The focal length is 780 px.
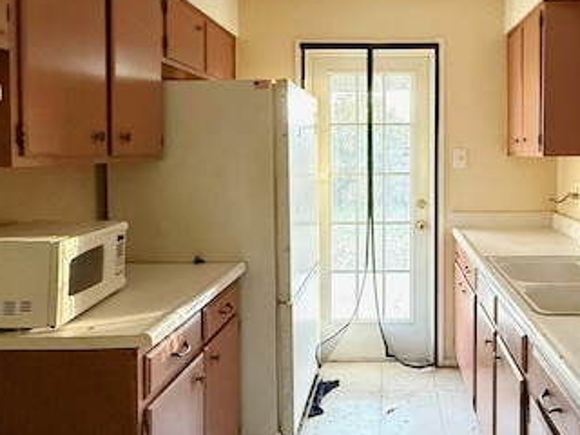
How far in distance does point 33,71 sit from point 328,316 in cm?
301

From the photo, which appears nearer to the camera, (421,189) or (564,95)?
(564,95)

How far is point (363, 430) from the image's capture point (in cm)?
366

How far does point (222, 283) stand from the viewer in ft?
9.65

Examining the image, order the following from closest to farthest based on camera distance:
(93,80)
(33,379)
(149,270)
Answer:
(33,379), (93,80), (149,270)

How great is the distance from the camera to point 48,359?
203 centimetres

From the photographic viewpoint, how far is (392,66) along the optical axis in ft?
15.4

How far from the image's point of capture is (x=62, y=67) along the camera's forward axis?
2.36m

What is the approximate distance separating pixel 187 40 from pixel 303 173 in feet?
2.60

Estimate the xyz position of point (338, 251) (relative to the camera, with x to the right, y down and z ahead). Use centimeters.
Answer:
(30, 21, 480)

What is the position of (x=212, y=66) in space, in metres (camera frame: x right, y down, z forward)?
(-0.38, -0.77, 4.13)

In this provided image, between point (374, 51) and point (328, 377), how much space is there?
196 cm

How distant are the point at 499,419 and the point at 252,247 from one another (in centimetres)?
128

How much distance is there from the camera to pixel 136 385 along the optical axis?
2.03 metres

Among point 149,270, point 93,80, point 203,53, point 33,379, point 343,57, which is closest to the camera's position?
point 33,379

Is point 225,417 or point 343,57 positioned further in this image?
point 343,57

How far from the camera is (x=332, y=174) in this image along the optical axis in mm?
4765

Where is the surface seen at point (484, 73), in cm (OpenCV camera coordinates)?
(115, -86, 455)

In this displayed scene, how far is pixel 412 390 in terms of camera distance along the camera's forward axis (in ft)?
13.9

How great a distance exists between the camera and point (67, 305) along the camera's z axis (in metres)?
2.15

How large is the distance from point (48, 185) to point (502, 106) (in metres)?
2.73

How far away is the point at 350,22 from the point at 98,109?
237cm
